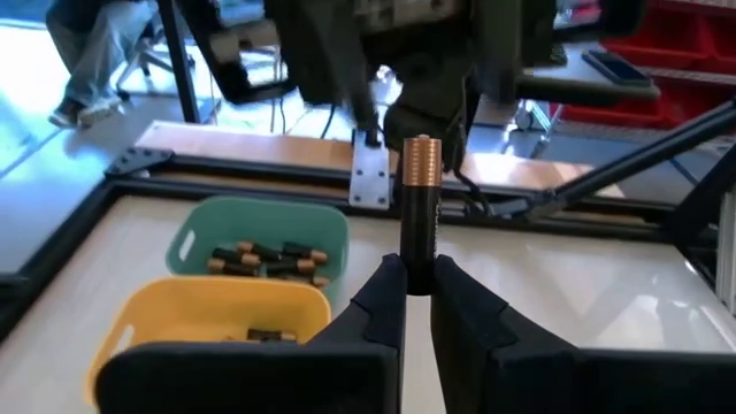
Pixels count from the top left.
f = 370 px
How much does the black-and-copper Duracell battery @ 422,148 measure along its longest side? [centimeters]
4.2
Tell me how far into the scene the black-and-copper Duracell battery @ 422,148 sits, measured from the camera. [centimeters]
9.5
